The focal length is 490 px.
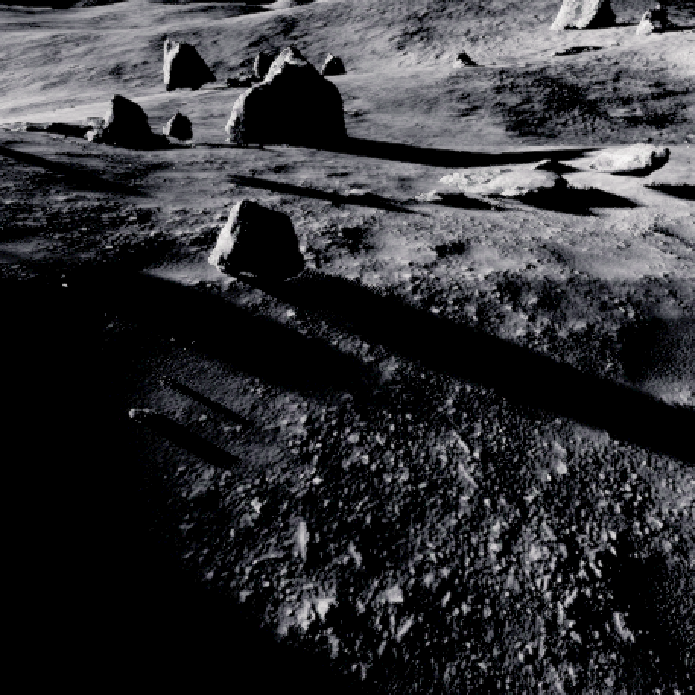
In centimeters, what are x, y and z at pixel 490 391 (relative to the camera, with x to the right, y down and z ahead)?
(89, 30, 321)

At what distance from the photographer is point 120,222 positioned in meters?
4.73

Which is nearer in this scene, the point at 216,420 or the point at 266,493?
the point at 266,493

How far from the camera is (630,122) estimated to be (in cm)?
1994

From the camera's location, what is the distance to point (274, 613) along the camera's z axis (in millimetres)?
1834

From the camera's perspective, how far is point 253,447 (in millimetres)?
2469

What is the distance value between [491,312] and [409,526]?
7.27ft

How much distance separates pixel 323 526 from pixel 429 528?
1.68ft

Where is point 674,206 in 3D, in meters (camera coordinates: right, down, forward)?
(4.62, -1.97, 7.70)

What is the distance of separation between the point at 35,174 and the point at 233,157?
4158 mm

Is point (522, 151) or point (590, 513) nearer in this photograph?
point (590, 513)

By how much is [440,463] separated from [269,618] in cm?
122

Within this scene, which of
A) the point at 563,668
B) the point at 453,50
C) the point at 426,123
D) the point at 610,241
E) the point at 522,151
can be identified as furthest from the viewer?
the point at 453,50

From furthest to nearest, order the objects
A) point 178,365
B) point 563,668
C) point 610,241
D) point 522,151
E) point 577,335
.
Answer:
point 522,151
point 610,241
point 577,335
point 178,365
point 563,668

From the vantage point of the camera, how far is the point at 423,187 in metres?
8.41

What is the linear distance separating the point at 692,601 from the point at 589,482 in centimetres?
66

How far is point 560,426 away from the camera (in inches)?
121

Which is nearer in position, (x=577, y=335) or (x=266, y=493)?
(x=266, y=493)

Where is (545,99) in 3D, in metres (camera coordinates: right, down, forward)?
(8.40, -10.62, 23.05)

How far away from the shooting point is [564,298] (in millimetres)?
4410

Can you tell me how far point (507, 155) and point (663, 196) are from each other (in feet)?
16.4

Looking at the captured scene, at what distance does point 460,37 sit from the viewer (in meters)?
66.1

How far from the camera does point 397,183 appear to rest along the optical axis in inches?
337
